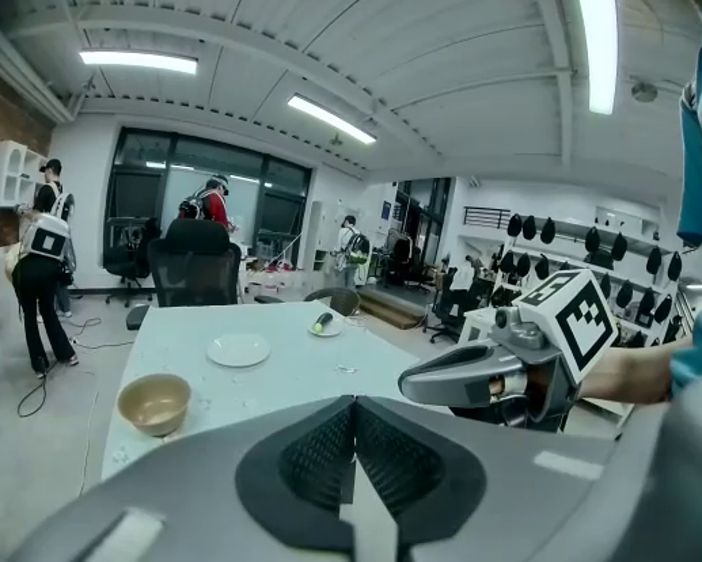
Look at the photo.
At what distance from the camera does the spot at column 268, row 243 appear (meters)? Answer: 3.81 metres
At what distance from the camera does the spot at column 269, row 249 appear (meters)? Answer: 3.84 metres
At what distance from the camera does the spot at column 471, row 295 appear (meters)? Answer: 2.32 metres
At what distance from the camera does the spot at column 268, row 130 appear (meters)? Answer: 2.92 metres
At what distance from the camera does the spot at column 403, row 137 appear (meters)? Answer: 2.42 metres
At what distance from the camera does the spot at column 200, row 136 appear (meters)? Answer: 2.56 metres
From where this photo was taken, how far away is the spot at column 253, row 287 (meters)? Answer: 3.28 metres
